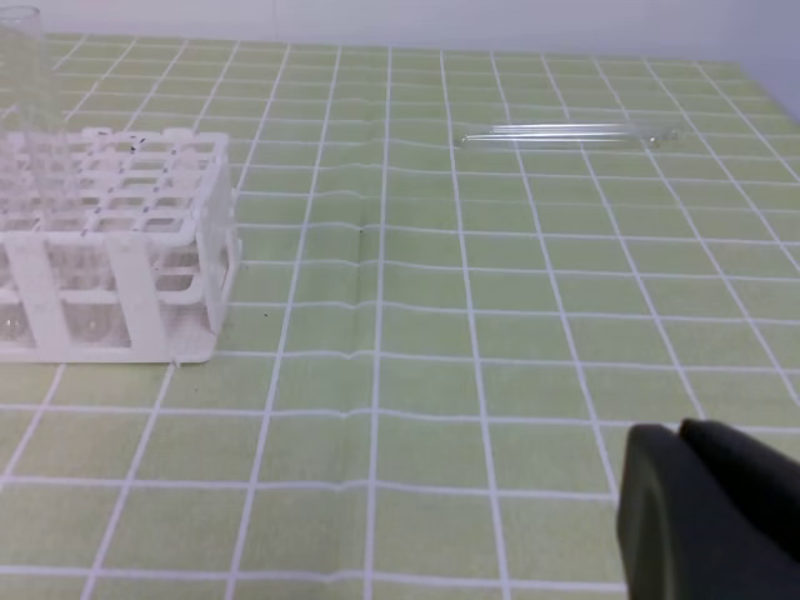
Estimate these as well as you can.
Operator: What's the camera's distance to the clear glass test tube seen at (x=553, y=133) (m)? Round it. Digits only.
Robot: 0.58
